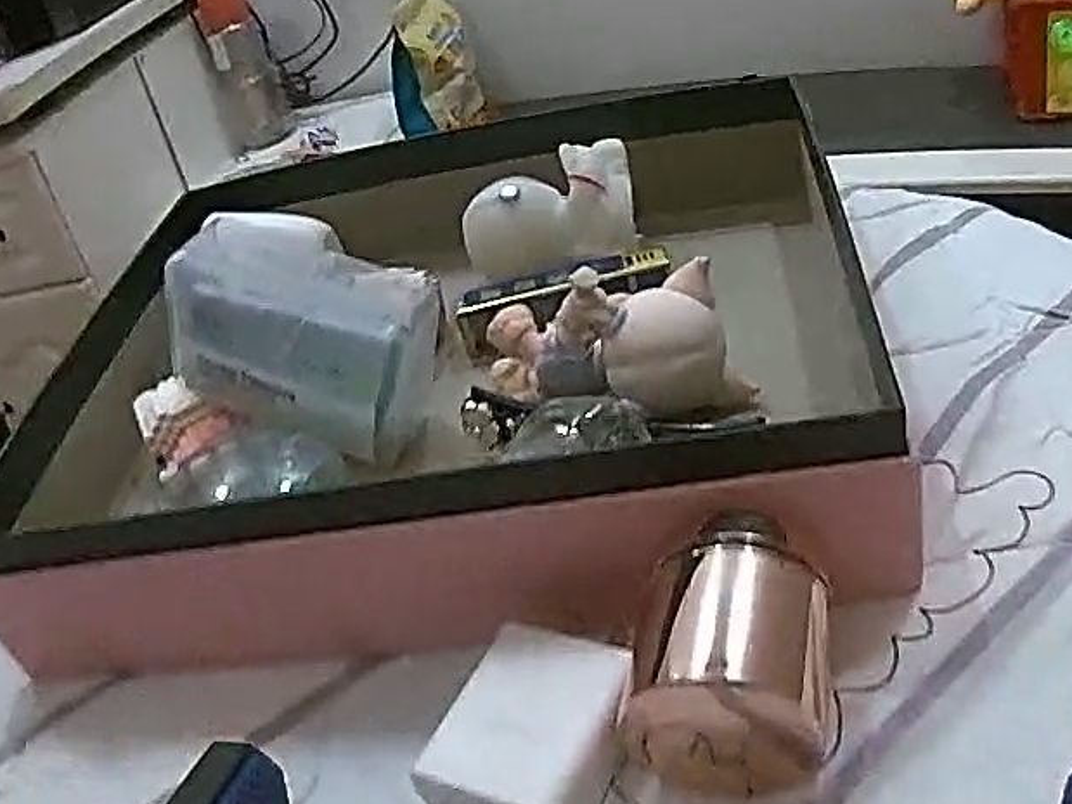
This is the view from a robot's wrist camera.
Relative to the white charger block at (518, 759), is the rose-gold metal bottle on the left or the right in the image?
Right
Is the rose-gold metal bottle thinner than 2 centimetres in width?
No
